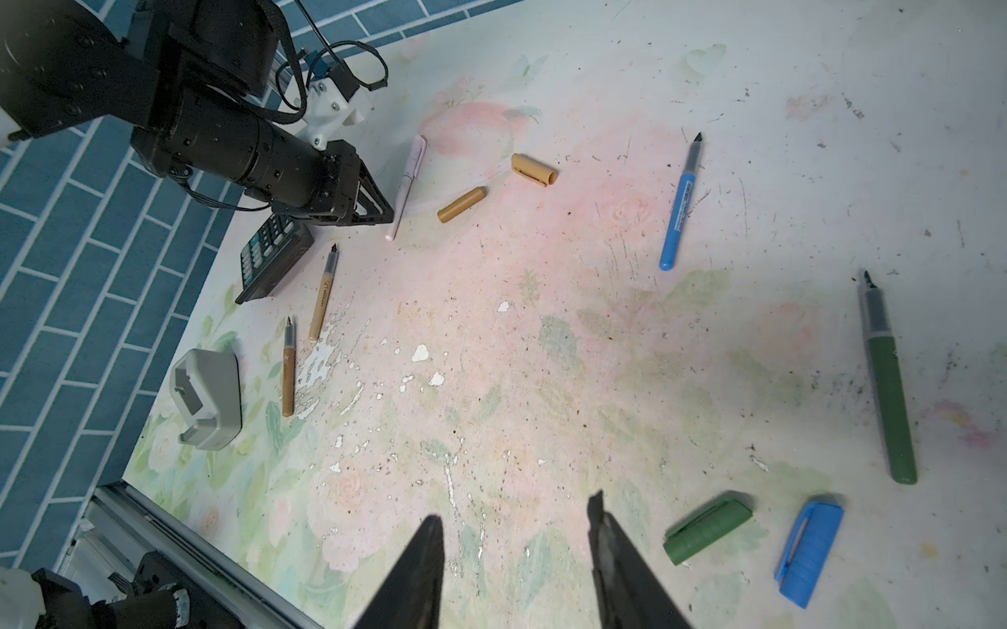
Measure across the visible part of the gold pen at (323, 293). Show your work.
Physical size ~ 12.2 cm
Edge pixels: (313, 341), (335, 245)
Apparent size = sqrt((335 - 313)**2 + (341 - 245)**2) = 98 px
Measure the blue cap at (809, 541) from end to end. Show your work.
Physical size ~ 5.6 cm
Edge pixels: (787, 598), (825, 503)
Apparent size = sqrt((825 - 787)**2 + (598 - 503)**2) = 102 px
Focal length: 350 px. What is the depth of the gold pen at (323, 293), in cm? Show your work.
Distance from the camera = focal length * physical size / apparent size = 350 * 12.2 / 98 = 43.6 cm
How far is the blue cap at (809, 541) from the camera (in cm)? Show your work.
Distance from the camera = focal length * physical size / apparent size = 350 * 5.6 / 102 = 19.2 cm
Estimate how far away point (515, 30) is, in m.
0.46
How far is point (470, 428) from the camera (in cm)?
32.2
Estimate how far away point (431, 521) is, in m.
0.09
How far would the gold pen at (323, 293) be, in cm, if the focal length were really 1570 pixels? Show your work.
Distance from the camera = focal length * physical size / apparent size = 1570 * 12.2 / 98 = 195.4 cm
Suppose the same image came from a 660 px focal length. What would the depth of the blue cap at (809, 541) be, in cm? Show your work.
Distance from the camera = focal length * physical size / apparent size = 660 * 5.6 / 102 = 36.2 cm
